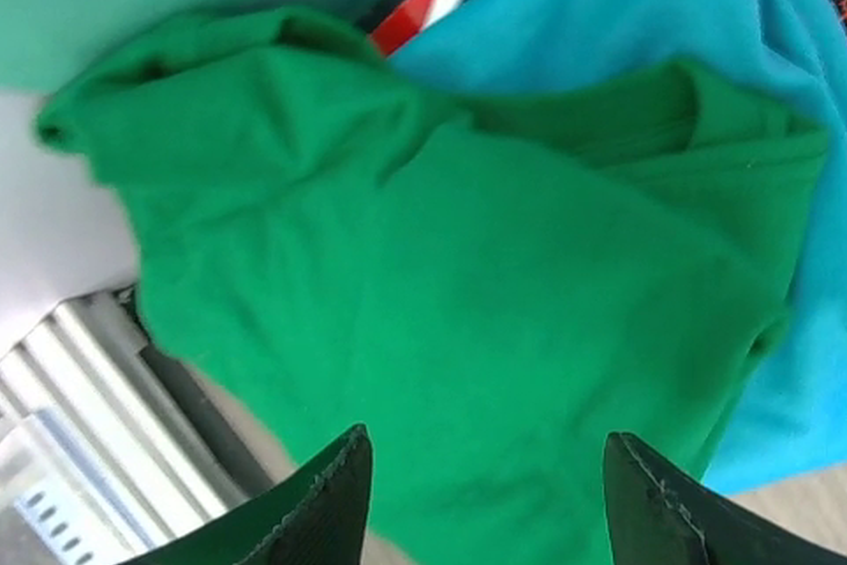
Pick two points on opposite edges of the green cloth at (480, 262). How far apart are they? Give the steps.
Physical size ≈ 18.4 cm
Endpoints: (131, 45), (726, 416)
Size in the image = √((726 − 131)² + (416 − 45)²) = 701 px
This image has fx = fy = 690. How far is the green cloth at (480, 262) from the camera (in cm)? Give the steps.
Distance = focal length × physical size / size in the image = 690 × 18.4 / 701 = 18.1 cm
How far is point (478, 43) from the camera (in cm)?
19.2
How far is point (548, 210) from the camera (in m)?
0.172
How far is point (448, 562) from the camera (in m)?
0.238
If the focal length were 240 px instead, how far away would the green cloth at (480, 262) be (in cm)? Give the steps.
Distance = focal length × physical size / size in the image = 240 × 18.4 / 701 = 6.3 cm
